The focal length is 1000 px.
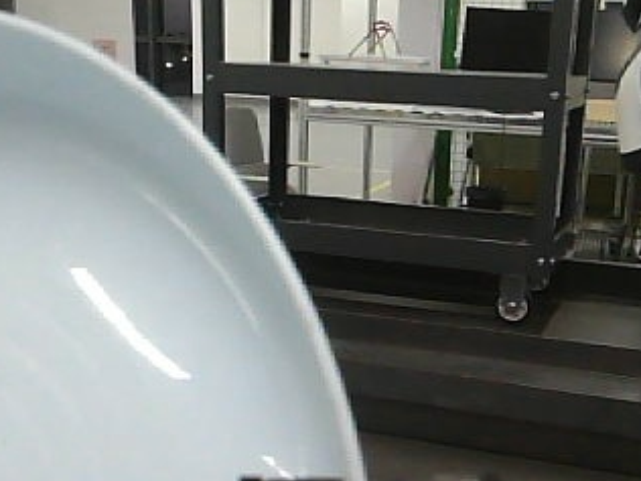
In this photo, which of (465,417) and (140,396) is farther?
(465,417)

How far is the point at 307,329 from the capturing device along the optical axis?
142 millimetres

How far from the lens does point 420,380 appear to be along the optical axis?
1029 mm

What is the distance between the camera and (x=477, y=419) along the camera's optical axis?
1.017 meters

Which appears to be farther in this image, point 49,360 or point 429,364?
point 429,364

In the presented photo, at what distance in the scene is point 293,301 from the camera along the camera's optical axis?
0.143m

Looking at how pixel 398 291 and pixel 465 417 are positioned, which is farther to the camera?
pixel 398 291

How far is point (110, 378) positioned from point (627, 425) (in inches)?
34.49

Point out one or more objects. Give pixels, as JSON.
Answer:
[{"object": "black wheeled cart", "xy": [394, 82]}]

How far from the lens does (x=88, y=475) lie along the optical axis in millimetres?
163

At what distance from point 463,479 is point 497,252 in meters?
1.664

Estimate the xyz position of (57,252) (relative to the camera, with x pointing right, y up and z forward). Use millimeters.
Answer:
(-45, -2, 174)

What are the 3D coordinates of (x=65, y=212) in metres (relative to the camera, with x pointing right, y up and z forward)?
(-0.043, 0.005, 0.174)

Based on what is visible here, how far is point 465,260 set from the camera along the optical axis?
69.22 inches

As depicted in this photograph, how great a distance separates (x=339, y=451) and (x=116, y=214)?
0.059m

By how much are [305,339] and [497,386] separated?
884 mm

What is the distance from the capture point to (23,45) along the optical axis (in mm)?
166

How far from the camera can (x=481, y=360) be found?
1207 millimetres
